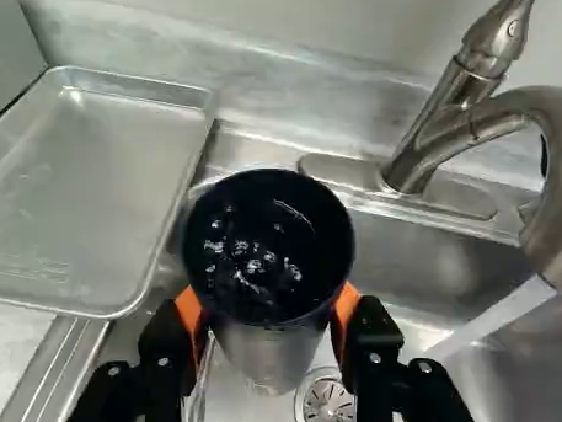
Distance of the shallow metal tray at (64, 197) from the lens? In centimetres, please. ~29.7 cm
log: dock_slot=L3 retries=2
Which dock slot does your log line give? L3
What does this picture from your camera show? It shows my gripper holding a dark-lined cup over a metal sink, with a tray on one side and a running faucet on the other.
Camera-to-drain at (328, 409) range? In centimetres, please. ~41.5 cm
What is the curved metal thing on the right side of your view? A faucet
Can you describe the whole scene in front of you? I'm holding a cup with a dark interior and some liquid in it between my orange-tipped fingers, over a metal sink with a round drain. A shallow metal tray lies to the left, and a metal faucet stands on the right with water running from it.
